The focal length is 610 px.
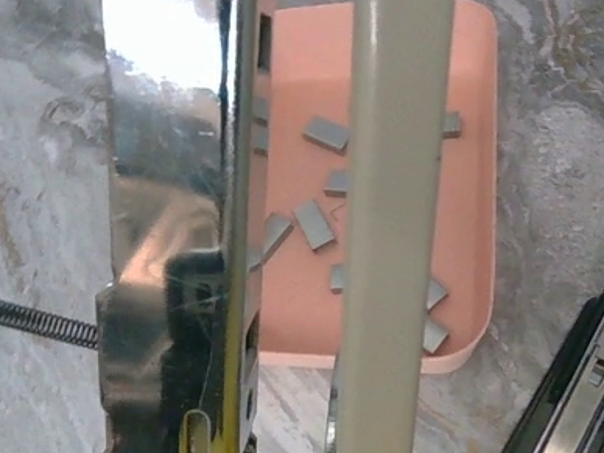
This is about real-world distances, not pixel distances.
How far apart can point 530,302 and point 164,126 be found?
0.229 metres

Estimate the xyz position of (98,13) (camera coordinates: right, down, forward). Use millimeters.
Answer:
(-134, -142, 430)

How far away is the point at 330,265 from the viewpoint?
0.951 ft

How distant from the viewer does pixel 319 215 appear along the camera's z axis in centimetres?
29.9

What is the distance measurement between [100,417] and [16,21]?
30.0 cm

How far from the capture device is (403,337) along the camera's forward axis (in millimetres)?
58

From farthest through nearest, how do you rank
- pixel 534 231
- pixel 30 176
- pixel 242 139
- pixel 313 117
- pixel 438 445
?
pixel 30 176
pixel 313 117
pixel 534 231
pixel 438 445
pixel 242 139

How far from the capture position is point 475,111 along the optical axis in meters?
0.310

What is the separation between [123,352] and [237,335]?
0.013m

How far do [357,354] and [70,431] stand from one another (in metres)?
0.267

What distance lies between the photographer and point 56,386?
29.9 cm

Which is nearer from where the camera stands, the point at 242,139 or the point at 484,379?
the point at 242,139

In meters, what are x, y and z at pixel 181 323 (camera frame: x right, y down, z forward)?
(-0.013, 0.011, 0.067)

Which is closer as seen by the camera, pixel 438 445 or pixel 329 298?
pixel 438 445

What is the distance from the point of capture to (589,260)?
260 millimetres

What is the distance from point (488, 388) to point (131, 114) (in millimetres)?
218

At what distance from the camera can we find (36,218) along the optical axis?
355mm

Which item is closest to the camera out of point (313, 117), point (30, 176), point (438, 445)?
point (438, 445)

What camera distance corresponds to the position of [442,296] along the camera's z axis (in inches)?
10.34

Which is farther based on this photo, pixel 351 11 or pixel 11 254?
pixel 11 254

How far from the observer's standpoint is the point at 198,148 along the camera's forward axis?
6.4 cm

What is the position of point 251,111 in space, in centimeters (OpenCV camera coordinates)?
(-0.5, -1.2, 6.5)

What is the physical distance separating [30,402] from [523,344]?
23.4 cm
